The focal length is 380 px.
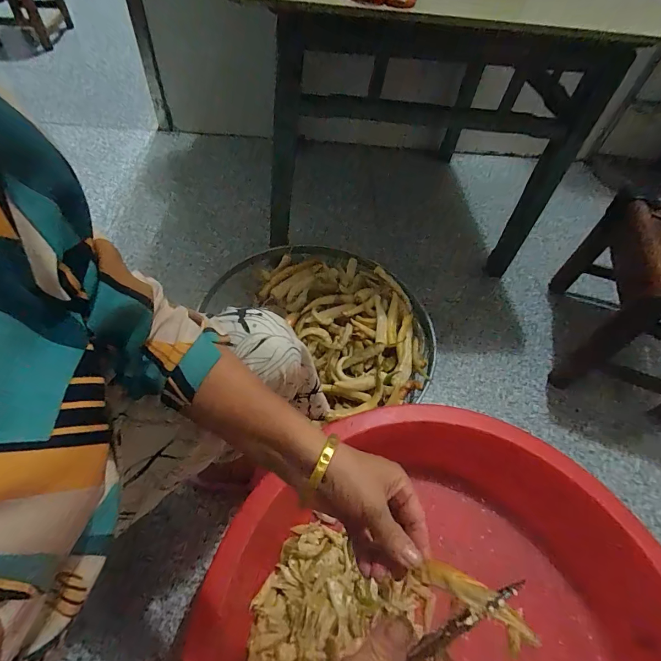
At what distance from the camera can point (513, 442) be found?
647 millimetres

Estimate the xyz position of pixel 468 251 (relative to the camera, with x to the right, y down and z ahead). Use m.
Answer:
(0.423, -0.247, 1.165)

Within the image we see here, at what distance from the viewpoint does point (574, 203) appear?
1375 mm

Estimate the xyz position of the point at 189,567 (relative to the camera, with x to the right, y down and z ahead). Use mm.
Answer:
(-230, 384, 624)

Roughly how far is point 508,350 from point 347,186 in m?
0.79

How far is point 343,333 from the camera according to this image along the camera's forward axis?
82.0 centimetres

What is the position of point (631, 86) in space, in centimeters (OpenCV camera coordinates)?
(108.6, -88.7, 135.7)

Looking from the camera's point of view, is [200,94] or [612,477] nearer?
[612,477]

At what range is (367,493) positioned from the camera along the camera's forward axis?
0.30 metres

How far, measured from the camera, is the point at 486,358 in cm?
92.9

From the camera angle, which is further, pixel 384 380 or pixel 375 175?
pixel 375 175

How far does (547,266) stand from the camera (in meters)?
1.18

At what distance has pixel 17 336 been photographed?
212 mm

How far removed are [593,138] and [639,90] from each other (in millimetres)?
212

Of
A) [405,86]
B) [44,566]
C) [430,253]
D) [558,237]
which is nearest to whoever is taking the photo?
[44,566]

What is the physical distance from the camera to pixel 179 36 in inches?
43.26

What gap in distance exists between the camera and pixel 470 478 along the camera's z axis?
70.8 centimetres

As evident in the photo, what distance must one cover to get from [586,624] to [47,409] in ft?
2.65

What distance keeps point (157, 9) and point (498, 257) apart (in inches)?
49.62

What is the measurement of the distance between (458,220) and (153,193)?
998mm

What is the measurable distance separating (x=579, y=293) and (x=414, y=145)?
0.77 m

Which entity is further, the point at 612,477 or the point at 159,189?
the point at 159,189

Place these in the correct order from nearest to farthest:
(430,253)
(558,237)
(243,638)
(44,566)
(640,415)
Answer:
(44,566) < (243,638) < (640,415) < (430,253) < (558,237)
